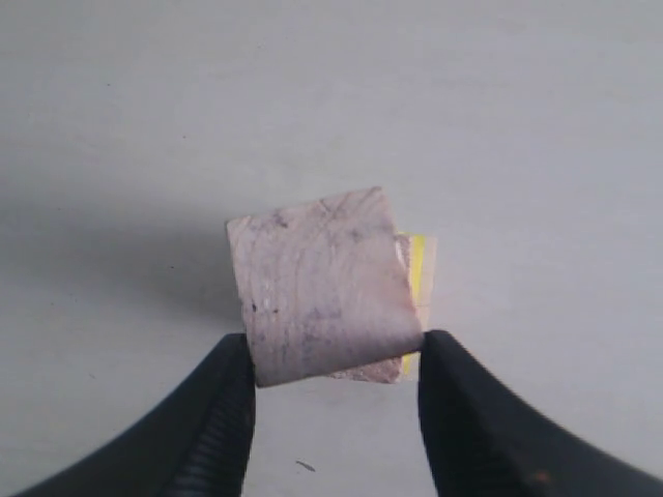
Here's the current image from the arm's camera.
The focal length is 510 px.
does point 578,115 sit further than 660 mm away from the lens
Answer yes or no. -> no
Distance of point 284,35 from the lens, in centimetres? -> Somewhere near 39.1 cm.
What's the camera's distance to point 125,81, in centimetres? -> About 40.1 cm.
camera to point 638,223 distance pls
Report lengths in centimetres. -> I'd say 34.3 cm.
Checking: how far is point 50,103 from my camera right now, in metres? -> Around 0.406 m.
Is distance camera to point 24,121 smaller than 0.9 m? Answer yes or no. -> yes
